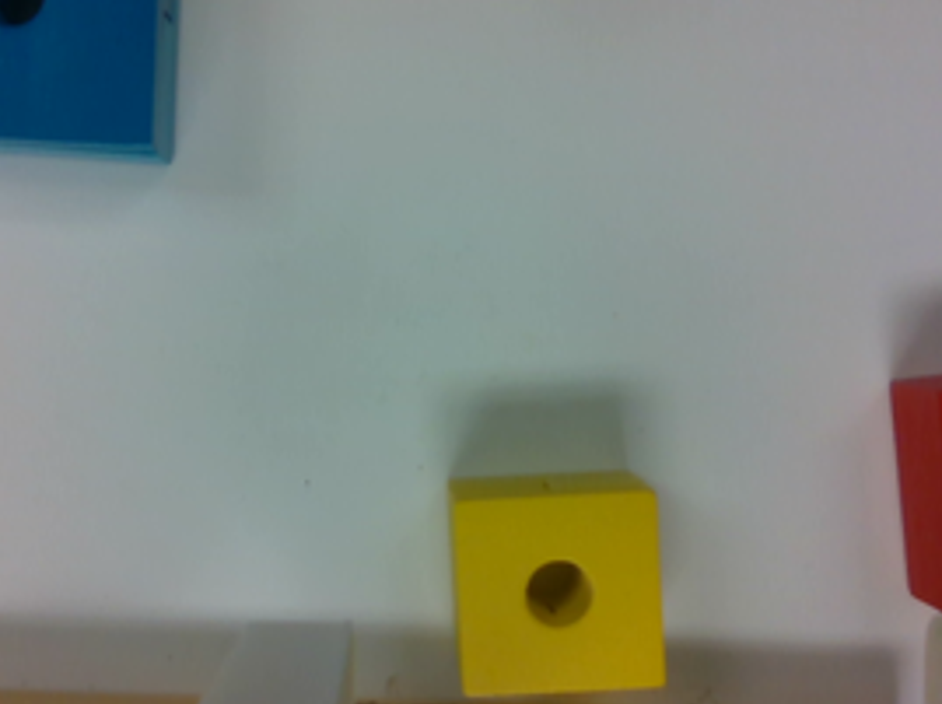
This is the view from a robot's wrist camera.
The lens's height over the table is twenty-nine centimetres.
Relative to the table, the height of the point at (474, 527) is three centimetres.
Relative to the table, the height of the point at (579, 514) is three centimetres.
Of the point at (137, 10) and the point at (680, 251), the point at (680, 251) is lower.
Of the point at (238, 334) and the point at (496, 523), the point at (496, 523) is higher.
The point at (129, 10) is three centimetres above the table.
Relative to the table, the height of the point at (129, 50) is three centimetres.
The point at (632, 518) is three centimetres above the table.
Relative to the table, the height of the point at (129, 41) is three centimetres.
